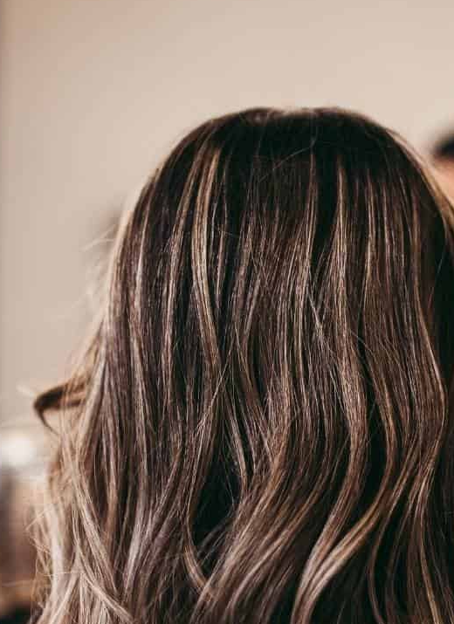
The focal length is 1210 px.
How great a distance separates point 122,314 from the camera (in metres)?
0.68

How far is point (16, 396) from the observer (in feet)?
6.41

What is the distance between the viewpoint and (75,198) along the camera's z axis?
2.00 meters

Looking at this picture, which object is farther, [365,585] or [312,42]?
[312,42]

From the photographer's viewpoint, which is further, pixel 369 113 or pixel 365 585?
pixel 369 113

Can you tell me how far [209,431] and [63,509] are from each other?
114mm

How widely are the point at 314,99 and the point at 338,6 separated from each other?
152 millimetres

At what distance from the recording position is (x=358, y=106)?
6.64ft

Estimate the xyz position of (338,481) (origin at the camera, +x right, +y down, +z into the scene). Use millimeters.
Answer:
(59, 90, 640)

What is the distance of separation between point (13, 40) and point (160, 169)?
1391 mm

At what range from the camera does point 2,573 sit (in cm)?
150

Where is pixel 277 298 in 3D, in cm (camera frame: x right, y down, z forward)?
(3, -1, 66)

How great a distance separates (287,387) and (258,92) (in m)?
1.44

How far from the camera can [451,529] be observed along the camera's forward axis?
2.14ft

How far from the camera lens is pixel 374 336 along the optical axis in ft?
2.14

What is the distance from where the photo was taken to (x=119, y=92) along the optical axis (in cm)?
203

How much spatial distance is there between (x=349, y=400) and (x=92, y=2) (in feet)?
5.00

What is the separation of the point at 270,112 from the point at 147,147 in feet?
4.39

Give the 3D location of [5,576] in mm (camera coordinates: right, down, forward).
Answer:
(-278, 331, 1504)

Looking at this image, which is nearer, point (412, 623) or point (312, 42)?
point (412, 623)

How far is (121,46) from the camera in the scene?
203 centimetres
